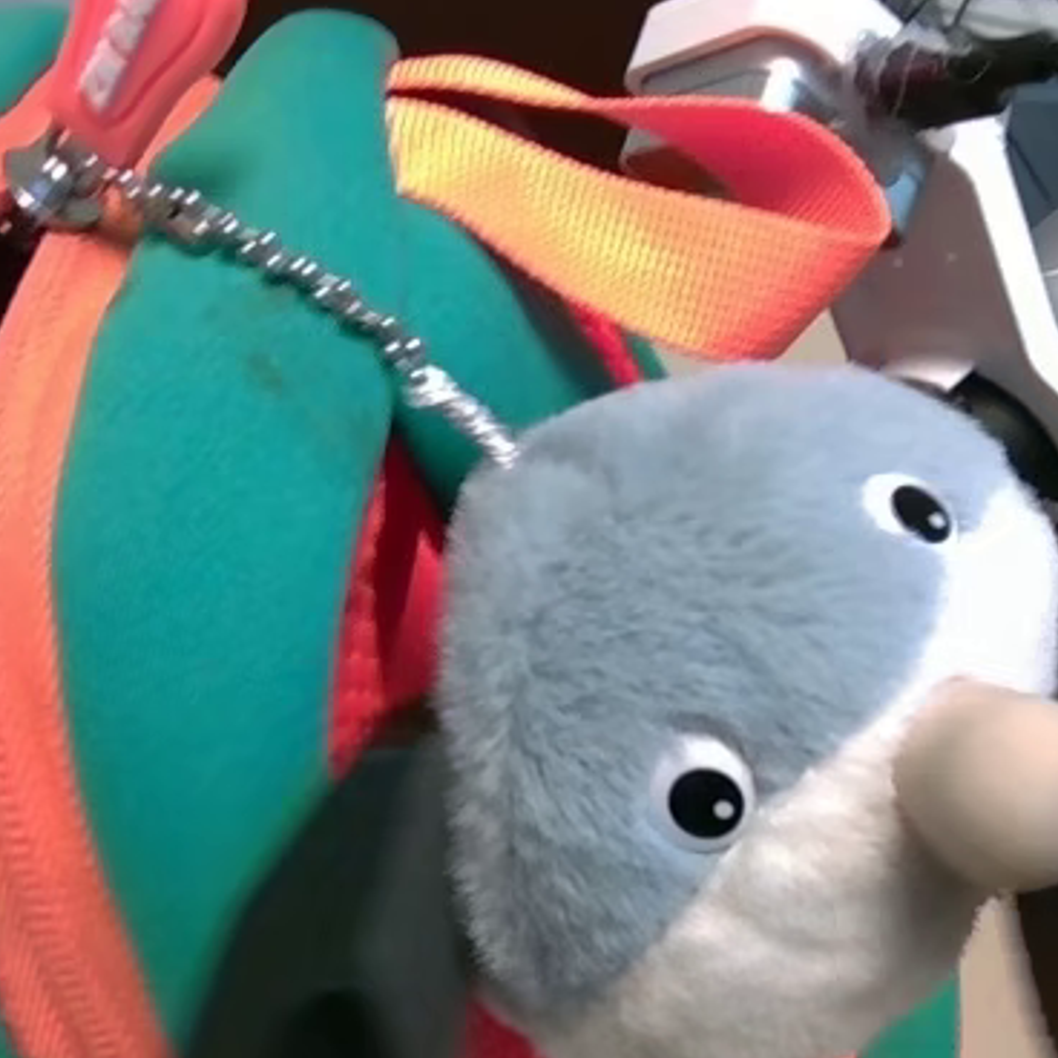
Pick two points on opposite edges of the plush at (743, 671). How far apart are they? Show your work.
Physical size ≈ 5.7 cm
Opposite edges: (668, 384), (845, 1057)
Apparent size = √((845 - 668)² + (1057 - 384)²) = 696 px
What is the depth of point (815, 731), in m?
0.083
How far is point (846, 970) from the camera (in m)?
0.084
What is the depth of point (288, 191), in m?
0.117
